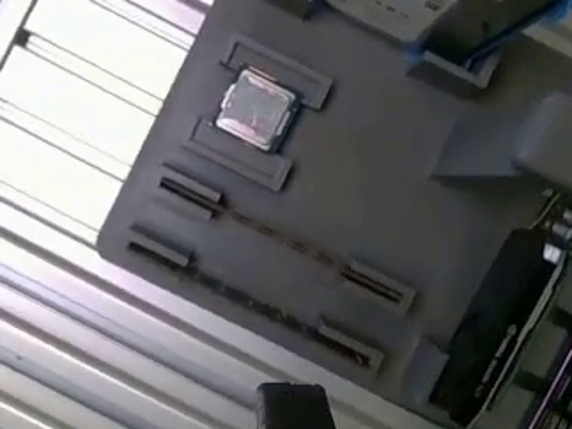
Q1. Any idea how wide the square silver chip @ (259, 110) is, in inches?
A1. ~1.4 inches

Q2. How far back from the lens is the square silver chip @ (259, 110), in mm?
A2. ~358 millimetres

